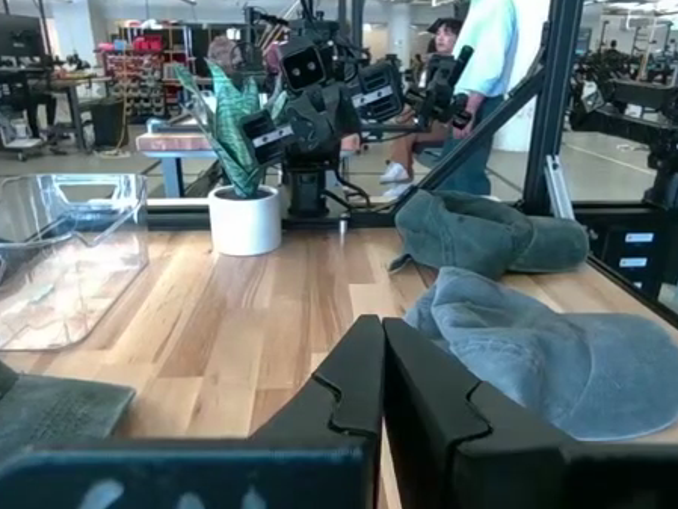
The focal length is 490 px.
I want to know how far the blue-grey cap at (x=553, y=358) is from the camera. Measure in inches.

~14 inches

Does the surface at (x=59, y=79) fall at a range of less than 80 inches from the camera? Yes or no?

no

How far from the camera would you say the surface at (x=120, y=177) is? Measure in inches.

~25 inches

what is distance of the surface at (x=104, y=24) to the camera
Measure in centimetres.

~408 centimetres

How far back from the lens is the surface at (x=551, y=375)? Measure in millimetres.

~347 millimetres

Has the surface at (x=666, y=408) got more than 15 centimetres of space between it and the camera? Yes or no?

yes

